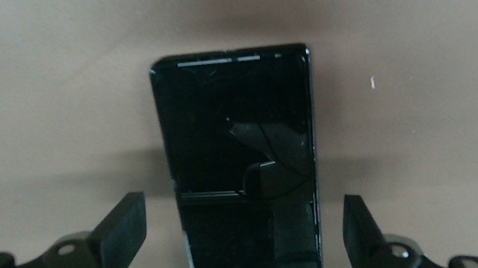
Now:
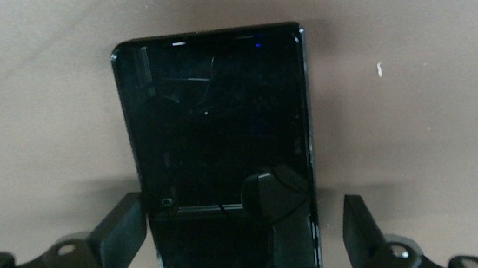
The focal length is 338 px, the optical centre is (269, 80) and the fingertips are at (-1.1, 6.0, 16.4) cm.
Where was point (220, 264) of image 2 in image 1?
[236, 244]
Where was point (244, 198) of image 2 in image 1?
[246, 185]
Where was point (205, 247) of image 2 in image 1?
[224, 229]
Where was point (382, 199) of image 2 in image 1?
[377, 171]
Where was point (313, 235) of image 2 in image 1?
[314, 221]
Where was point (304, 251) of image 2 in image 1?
[305, 236]
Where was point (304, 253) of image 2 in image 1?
[305, 238]
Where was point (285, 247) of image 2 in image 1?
[286, 232]
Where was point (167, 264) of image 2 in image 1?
[192, 242]
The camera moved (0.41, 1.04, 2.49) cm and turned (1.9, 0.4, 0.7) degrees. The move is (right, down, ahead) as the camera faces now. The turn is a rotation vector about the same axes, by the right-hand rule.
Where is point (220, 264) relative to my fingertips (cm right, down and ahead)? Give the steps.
Same point in image 1: (236, 244)
Lens distortion: small, but the point shifts too little to triangulate reliably
Depth by eye ≈ 14.7 cm
Right of the camera = (x - centre x) * depth / focal length = (220 - 269) * 14.7 / 338 = -2.1 cm
Down from the camera = (y - centre y) * depth / focal length = (264 - 80) * 14.7 / 338 = 8.0 cm
Offset = (right, down, depth) - fingertips = (-2.1, 8.0, 14.7) - (-1.1, 6.0, 16.4) = (-1.0, 2.0, -1.7) cm
If I closed now, would that point be between the fingertips? no
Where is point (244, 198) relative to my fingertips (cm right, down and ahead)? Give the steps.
Same point in image 1: (246, 185)
Lens distortion: small
Without the rotation = (246, 185) rotated by (-1.9, -0.4, -0.7) degrees = (245, 198)
Shift in x = 245 - 244 = 1 px, too small to triangulate
Depth by eye ≈ 13.8 cm
Right of the camera = (x - centre x) * depth / focal length = (244 - 269) * 13.8 / 338 = -1.0 cm
Down from the camera = (y - centre y) * depth / focal length = (198 - 80) * 13.8 / 338 = 4.8 cm
Offset = (right, down, depth) - fingertips = (-1.0, 4.8, 13.8) - (-1.1, 6.0, 16.4) = (0.1, -1.2, -2.6) cm
If I closed now, would that point be between the fingertips? maybe
